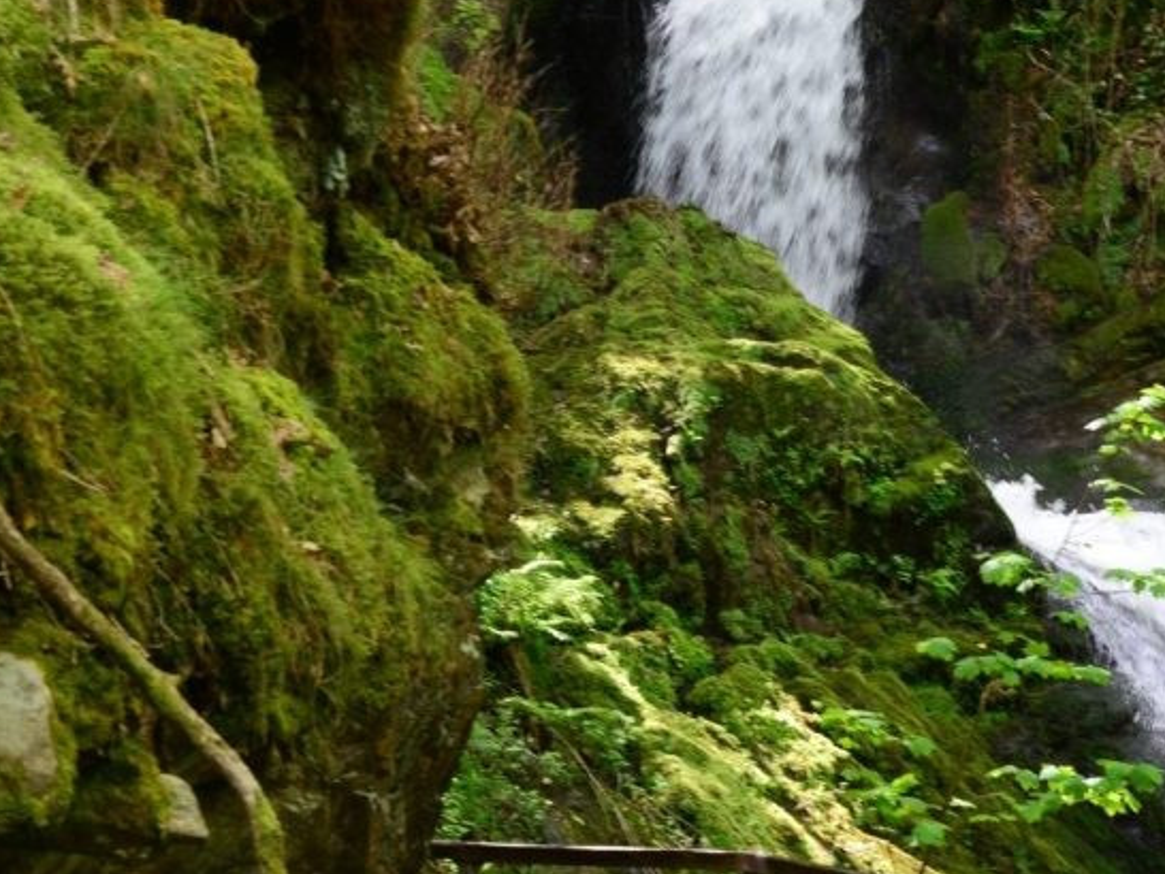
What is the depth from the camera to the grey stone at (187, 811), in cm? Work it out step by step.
Opposite edges: (176, 775), (176, 839)
True size parallel to the image plane ≈ 9.0 cm
Size in the image = 839 - 775 = 64 px
Focal length ≈ 1890 px
Distance = focal length × true size / size in the image = 1890 × 9.0 / 64 = 265.8 cm
